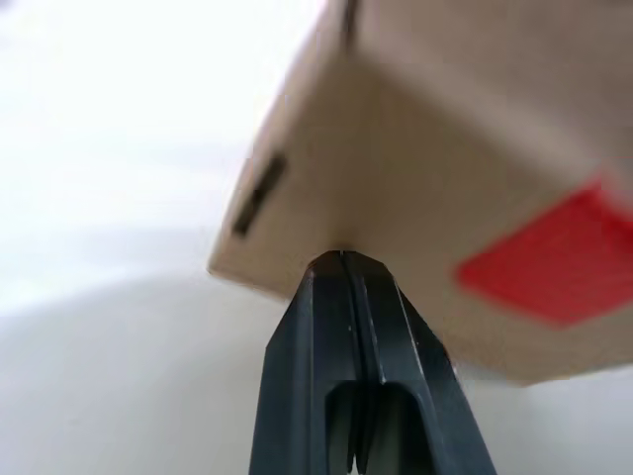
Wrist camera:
Operator: If I'm looking through this camera, how far away is point [269, 246]?
Robot: Roughly 3.5 inches.
Operator: What's the distance to point [496, 312] from the camera position?
Robot: Roughly 4.1 inches.
Operator: What's the camera's distance to point [443, 354]?
Robot: Roughly 2.5 inches.
Operator: Where along the depth axis is point [371, 263], counting from the camera?
Robot: Roughly 3.0 inches.
Operator: Which is at a greater distance from the camera, point [308, 241] or point [427, 331]?
Robot: Point [308, 241].
Operator: Point [258, 180] is how far from the camera?
Robot: Roughly 2.9 inches.
